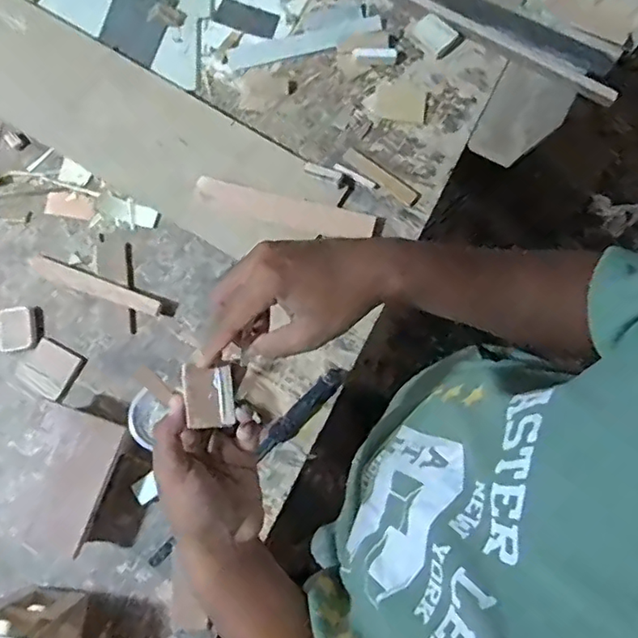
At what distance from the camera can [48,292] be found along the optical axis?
73.1cm

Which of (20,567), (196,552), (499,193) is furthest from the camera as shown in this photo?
(499,193)

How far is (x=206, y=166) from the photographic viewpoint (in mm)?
754

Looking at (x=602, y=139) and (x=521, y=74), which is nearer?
(x=521, y=74)

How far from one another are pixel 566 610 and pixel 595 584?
17 millimetres

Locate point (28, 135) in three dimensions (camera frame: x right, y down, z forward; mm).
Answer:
(-386, -244, 768)

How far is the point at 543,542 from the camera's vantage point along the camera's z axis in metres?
0.275

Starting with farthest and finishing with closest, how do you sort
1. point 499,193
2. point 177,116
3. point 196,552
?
1. point 499,193
2. point 177,116
3. point 196,552

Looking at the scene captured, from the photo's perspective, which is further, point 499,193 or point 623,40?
point 499,193

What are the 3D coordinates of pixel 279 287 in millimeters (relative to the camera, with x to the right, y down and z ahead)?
(-26, -21, 377)

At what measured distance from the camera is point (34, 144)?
76.7 centimetres

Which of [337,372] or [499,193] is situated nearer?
[337,372]

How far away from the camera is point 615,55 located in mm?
748

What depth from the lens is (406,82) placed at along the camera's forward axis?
0.783 meters

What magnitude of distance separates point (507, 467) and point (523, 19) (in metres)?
0.675

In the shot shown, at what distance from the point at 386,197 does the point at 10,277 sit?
492 millimetres

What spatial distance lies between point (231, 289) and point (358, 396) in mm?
1154

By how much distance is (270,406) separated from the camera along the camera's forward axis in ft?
2.348

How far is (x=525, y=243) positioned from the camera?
5.303 feet

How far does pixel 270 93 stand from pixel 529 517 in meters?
0.657

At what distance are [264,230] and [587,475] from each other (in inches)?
20.56

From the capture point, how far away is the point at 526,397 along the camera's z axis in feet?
1.124

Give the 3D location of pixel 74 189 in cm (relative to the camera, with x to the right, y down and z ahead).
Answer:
(-32.0, -17.0, 75.7)
